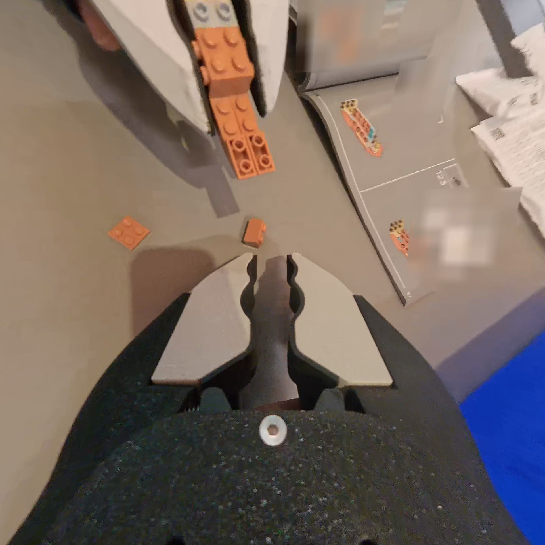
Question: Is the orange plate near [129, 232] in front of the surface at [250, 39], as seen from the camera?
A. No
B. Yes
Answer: A.

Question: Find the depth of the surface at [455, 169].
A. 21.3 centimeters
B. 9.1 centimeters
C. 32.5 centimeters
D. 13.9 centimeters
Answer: A.

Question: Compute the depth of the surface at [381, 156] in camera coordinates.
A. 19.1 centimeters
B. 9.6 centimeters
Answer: A.

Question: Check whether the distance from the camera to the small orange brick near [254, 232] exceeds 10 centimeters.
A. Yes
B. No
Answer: A.

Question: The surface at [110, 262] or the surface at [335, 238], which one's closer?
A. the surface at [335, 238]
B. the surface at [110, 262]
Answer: B.

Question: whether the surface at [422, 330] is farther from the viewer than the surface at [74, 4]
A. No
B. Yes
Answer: B.

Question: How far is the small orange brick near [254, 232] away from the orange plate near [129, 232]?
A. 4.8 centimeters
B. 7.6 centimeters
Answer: B.

